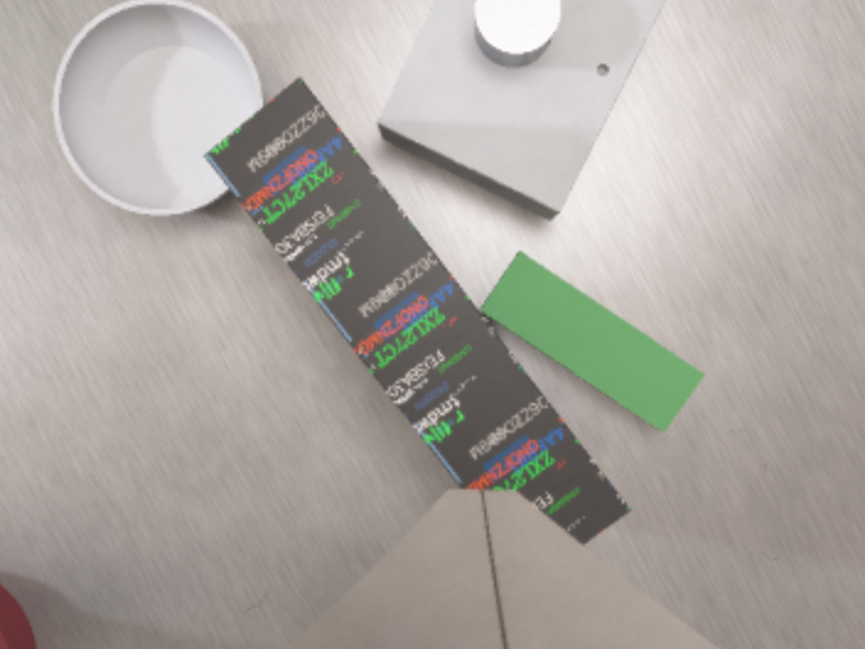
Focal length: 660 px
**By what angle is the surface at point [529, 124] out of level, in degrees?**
About 0°

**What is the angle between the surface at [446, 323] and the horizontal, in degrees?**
About 0°

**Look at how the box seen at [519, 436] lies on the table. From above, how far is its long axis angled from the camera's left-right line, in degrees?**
About 52°

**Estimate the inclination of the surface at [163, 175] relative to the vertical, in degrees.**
About 89°

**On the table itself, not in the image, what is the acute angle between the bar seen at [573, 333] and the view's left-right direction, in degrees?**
About 34°

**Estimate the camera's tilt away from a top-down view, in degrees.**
About 2°

